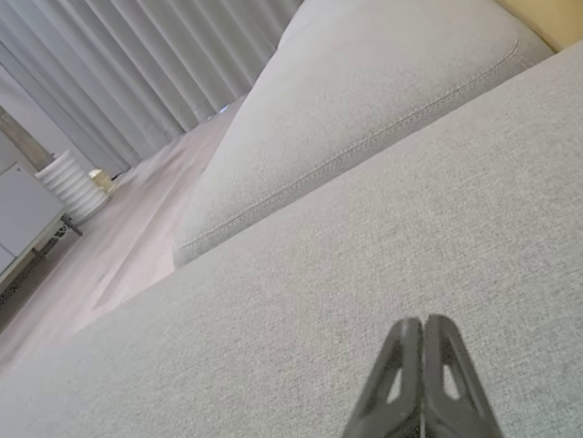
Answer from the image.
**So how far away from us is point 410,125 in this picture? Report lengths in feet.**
2.0 ft

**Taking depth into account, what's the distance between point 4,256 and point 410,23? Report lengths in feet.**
8.6 ft

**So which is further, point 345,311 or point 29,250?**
Point 29,250

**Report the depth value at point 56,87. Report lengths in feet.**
13.5 ft

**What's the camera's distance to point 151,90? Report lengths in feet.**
13.4 ft

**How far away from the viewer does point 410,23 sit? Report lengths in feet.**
2.7 ft

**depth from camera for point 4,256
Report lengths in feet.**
9.5 ft

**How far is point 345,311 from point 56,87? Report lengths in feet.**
13.9 ft

